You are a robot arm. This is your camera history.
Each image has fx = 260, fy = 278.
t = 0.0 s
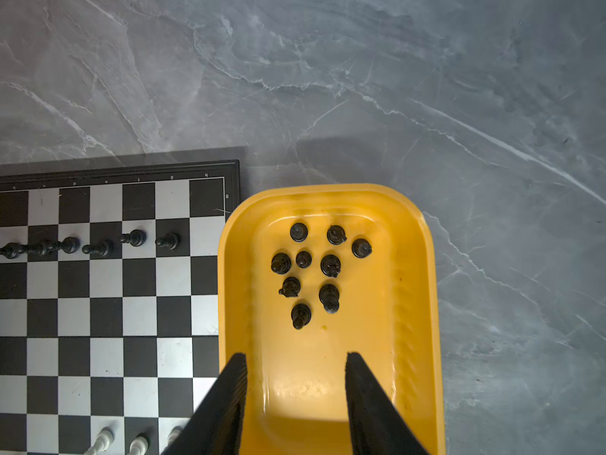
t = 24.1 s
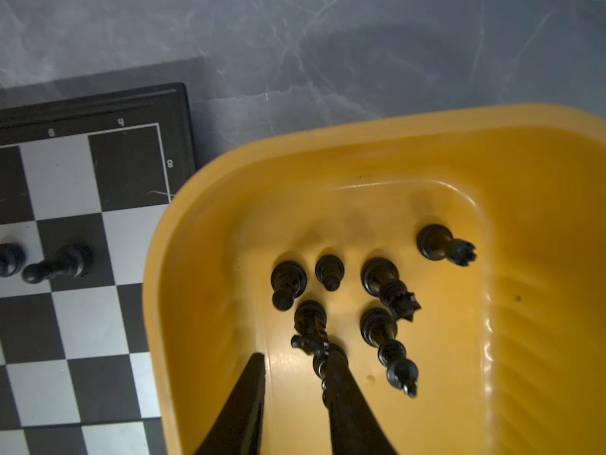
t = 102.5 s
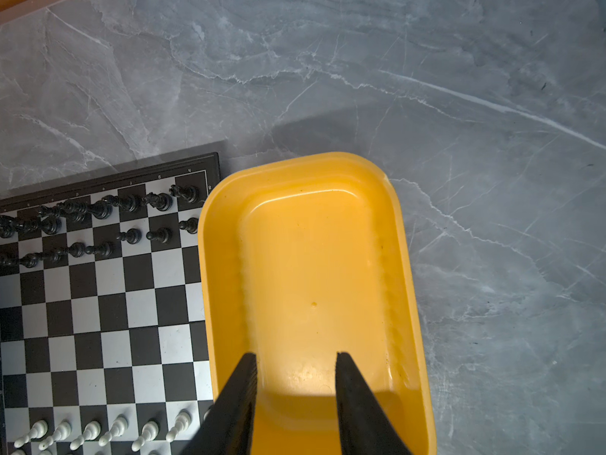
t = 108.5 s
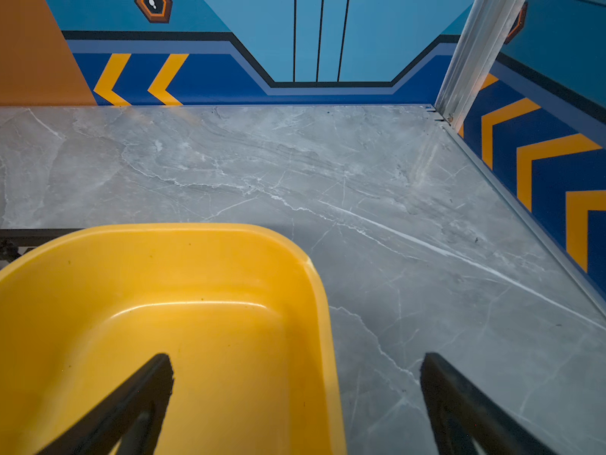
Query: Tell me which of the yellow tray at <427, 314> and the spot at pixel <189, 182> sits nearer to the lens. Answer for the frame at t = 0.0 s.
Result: The yellow tray at <427, 314>
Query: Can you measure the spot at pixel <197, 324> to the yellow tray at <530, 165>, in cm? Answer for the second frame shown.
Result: Approx. 13.8 centimetres
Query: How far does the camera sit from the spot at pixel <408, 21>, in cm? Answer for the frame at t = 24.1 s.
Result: Approx. 12.7 centimetres
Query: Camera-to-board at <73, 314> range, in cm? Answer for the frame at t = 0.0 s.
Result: Approx. 25.4 centimetres
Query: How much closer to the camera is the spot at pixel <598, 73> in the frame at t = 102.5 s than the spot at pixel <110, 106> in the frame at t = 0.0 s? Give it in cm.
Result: 4.8 centimetres
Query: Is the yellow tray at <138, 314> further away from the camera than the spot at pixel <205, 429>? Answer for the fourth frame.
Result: Yes
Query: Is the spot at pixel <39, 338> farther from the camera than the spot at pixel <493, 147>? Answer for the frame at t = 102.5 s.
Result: Yes
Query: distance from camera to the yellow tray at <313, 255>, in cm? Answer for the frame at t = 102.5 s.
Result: Approx. 25.9 centimetres
